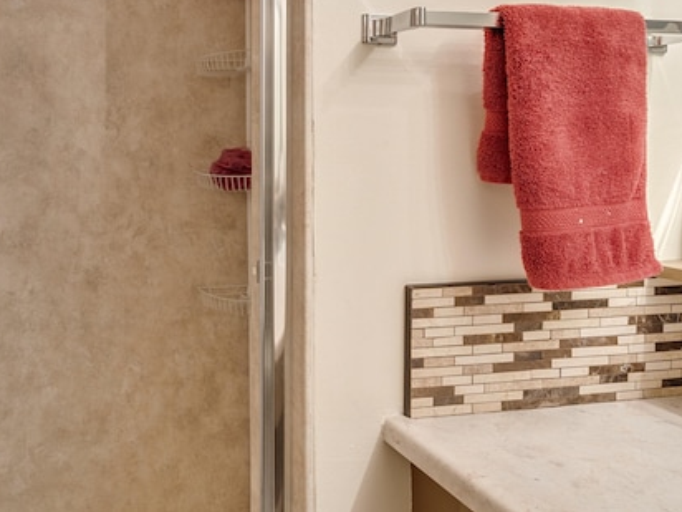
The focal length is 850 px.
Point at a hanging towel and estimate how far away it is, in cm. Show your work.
Position in the image: (571, 141)
Edge pixels: (552, 5), (591, 284)
Apparent size = √((591 − 552)² + (284 − 5)²) = 282 px
True size ≈ 35.4 cm
Distance = focal length × true size / apparent size = 850 × 35.4 / 282 = 106.7 cm
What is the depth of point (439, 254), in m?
1.130
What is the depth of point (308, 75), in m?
1.089
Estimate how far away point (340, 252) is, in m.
1.099
